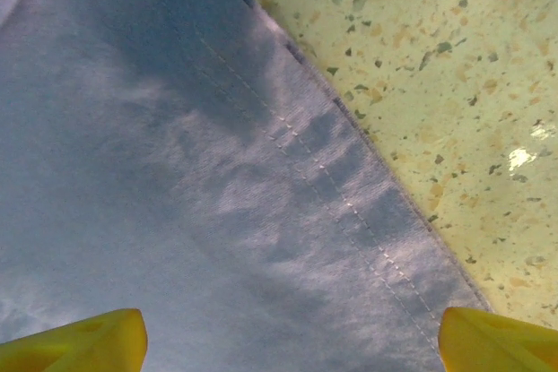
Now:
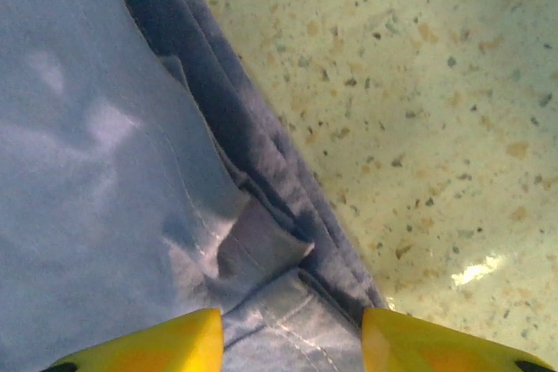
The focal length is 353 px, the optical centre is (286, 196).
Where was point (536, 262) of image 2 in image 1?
out of view
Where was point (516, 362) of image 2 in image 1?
on the gripper
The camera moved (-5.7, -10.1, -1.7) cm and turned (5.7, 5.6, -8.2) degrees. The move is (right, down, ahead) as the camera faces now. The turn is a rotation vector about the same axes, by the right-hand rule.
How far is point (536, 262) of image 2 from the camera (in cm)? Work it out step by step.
Same point in image 1: out of view, so can't triangulate
Estimated depth ≈ 9.3 cm
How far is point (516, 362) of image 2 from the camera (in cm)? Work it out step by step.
Same point in image 1: it moves with the camera, so can't triangulate
Estimated depth ≈ 6.2 cm
